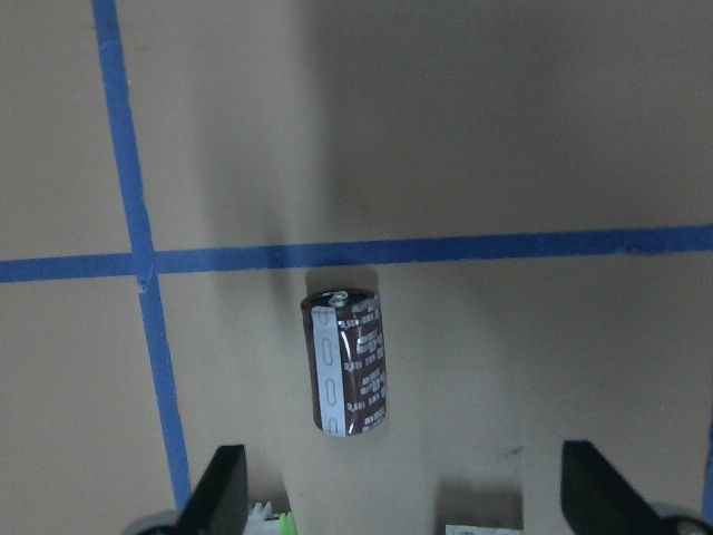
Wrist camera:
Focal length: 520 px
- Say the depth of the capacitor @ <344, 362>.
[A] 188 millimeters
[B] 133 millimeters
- A
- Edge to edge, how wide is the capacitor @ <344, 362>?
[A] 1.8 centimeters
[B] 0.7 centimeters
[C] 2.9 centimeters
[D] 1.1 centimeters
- C
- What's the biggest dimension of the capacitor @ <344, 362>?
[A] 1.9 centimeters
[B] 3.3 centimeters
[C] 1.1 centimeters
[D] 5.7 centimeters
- D
